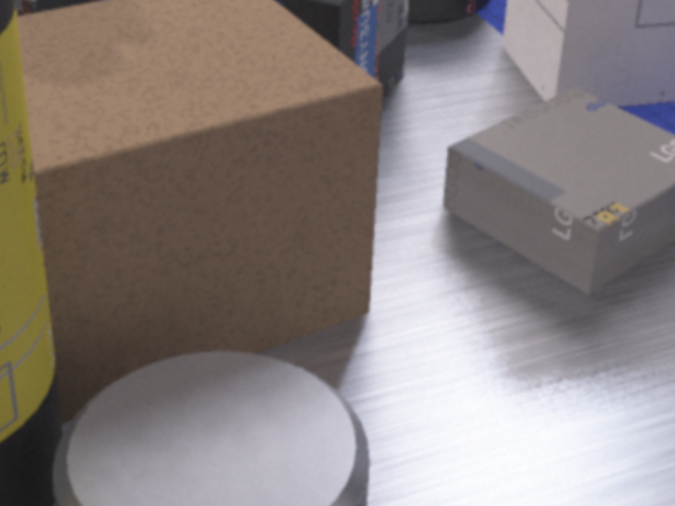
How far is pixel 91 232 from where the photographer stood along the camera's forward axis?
1.207ft

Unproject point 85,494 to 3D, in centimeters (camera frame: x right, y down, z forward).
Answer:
(-6.4, 6.2, 33.2)

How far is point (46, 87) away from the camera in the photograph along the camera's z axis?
38.6 centimetres

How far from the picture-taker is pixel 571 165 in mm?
480

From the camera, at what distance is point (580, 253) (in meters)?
0.46

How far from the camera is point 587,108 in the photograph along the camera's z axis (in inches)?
20.38

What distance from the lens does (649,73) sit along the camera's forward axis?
22.61 inches

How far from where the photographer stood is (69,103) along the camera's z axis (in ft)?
1.24

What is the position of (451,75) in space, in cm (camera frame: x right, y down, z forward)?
(5.5, -8.6, 60.3)

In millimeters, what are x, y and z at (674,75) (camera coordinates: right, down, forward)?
(159, -83, 578)

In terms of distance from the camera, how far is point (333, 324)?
0.44 m

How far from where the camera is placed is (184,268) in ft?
1.29
